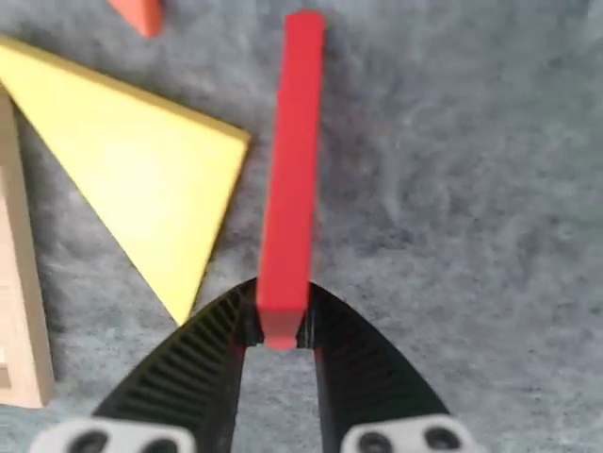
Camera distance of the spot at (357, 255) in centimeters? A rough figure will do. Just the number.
14
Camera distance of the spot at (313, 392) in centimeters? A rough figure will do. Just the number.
17
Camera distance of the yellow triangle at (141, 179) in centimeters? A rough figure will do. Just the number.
12
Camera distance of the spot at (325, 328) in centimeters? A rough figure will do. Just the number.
11
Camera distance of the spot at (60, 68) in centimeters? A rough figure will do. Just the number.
11
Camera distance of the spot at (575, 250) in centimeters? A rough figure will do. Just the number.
13
